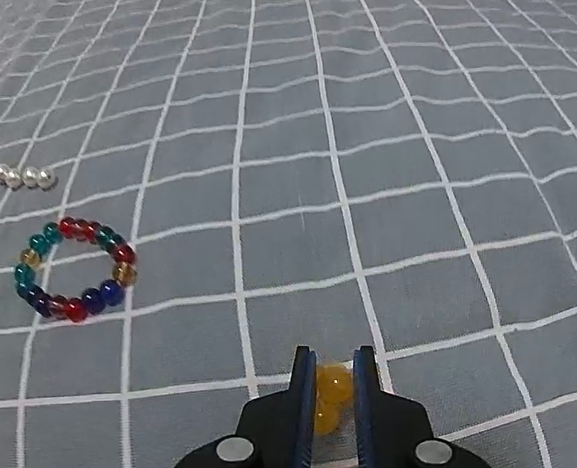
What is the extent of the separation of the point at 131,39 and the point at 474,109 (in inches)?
11.22

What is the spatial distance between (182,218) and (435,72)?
186 mm

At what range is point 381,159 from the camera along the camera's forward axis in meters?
0.225

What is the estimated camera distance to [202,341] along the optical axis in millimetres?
173

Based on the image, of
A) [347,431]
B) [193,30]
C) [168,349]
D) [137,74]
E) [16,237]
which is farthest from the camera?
[193,30]

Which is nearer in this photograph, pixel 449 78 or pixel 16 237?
pixel 16 237

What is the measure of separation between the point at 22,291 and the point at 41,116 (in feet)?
0.536

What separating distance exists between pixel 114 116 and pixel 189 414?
0.667 ft

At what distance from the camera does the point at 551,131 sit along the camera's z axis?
0.230 metres

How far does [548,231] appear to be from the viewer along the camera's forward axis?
187 millimetres

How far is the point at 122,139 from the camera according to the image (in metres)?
0.261

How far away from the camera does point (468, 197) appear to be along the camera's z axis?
204 mm

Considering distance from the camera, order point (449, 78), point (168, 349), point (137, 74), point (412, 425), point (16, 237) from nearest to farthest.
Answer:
point (412, 425) → point (168, 349) → point (16, 237) → point (449, 78) → point (137, 74)

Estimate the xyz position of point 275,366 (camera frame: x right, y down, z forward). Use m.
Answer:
(-0.005, 0.049, 0.165)

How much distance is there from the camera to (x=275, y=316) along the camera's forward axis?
0.583 ft

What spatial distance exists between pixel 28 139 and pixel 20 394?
0.188 metres

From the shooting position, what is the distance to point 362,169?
0.222 meters

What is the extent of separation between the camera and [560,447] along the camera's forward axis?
13.3 cm

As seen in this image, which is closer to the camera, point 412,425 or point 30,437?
point 412,425

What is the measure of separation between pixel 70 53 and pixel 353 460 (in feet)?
1.281

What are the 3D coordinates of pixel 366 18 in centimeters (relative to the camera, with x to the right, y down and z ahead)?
(6.0, -17.6, 34.2)

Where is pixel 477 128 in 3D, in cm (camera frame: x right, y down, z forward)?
(10.3, -5.9, 23.6)

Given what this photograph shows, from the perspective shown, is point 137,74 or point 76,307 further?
point 137,74
